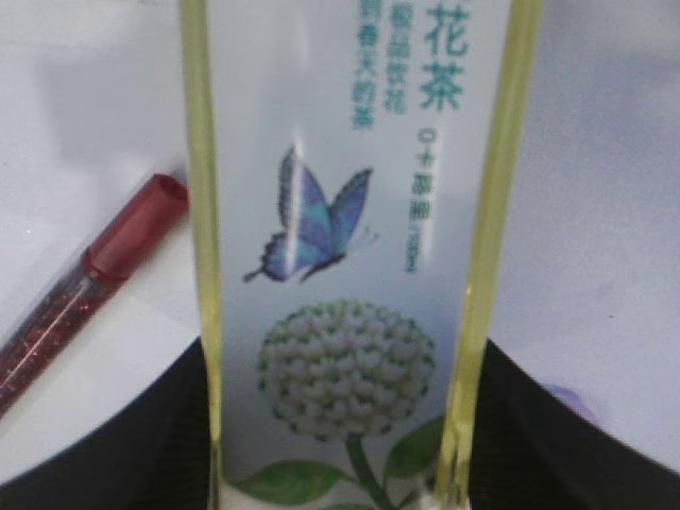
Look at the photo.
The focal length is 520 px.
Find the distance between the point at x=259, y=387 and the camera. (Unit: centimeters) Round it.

8 cm.

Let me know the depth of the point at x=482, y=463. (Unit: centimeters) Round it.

10 cm.

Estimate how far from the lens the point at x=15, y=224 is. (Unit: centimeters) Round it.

15 cm.

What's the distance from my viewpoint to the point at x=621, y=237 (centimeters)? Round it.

16 cm.

